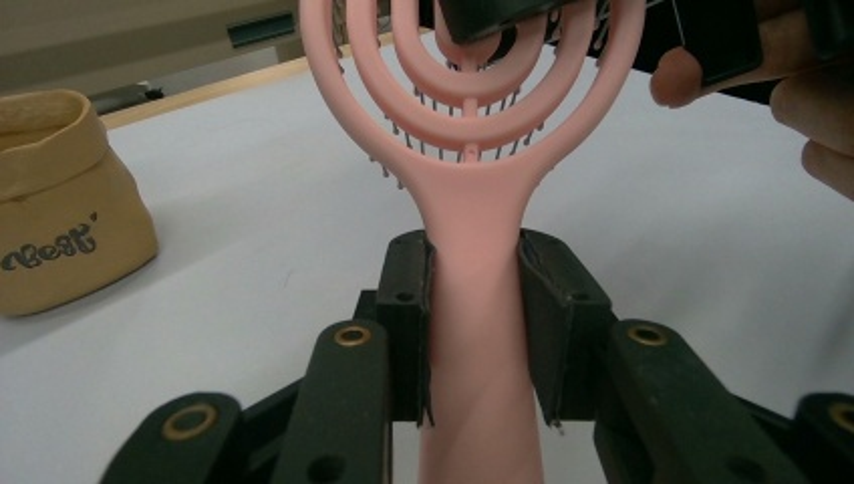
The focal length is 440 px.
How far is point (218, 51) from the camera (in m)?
1.33
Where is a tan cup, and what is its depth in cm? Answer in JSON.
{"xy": [61, 202], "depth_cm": 18.5}
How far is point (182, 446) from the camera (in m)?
0.05
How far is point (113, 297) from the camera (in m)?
0.21
